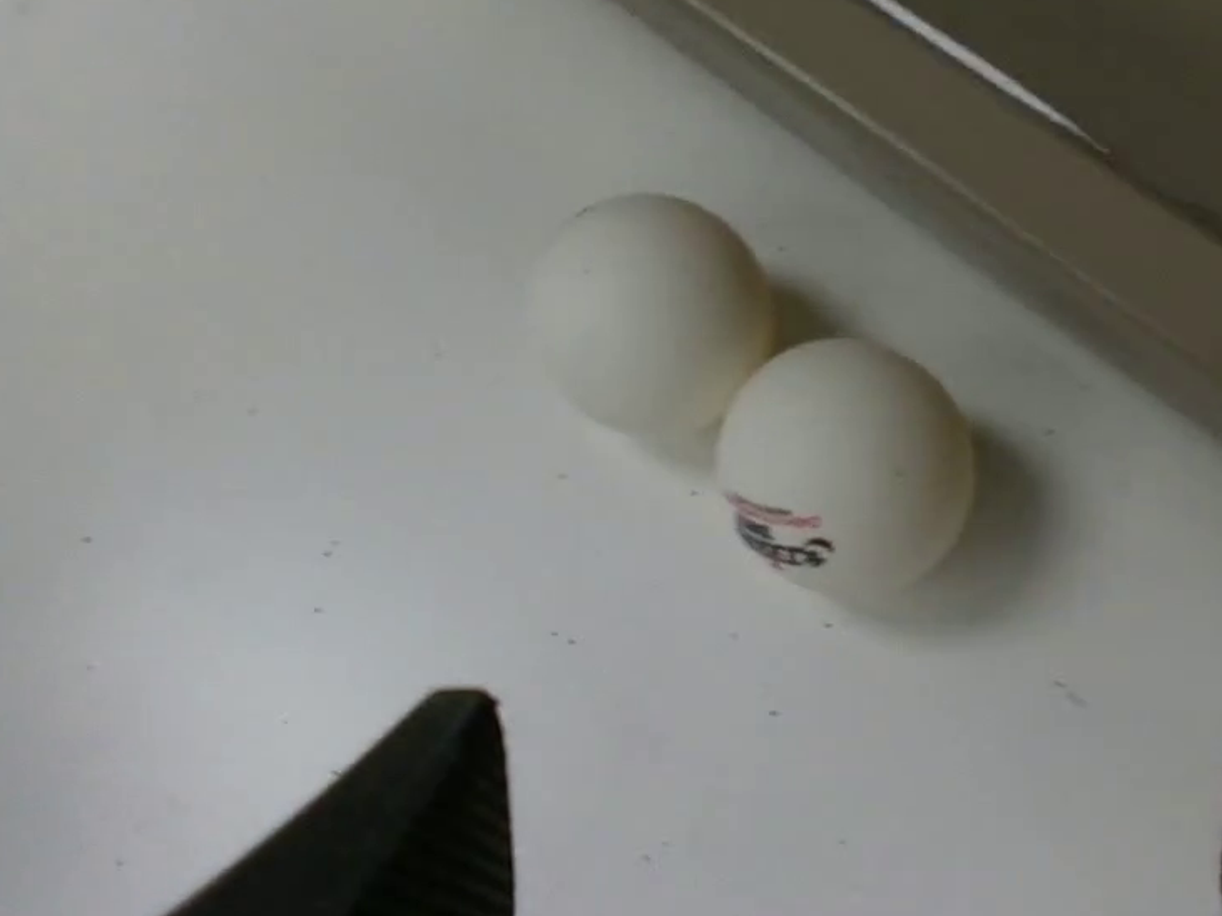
Need depth of the logo ball from the camera. Measure in centimeters.
Answer:
22.3 cm
teleop here, will the plain ball fit between the pads at 2 cm open? Reply YES or NO.
Answer:
NO
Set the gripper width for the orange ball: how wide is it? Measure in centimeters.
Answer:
not in the image
